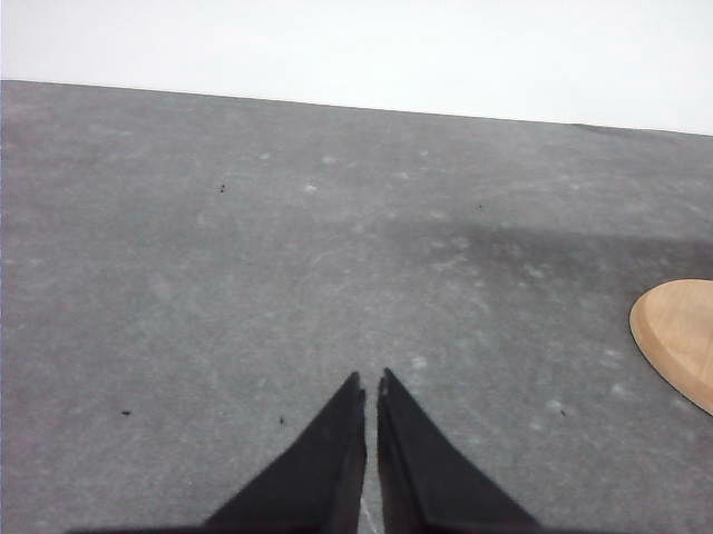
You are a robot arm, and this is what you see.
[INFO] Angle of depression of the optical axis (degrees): 33°
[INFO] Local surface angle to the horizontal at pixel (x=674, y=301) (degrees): 1°
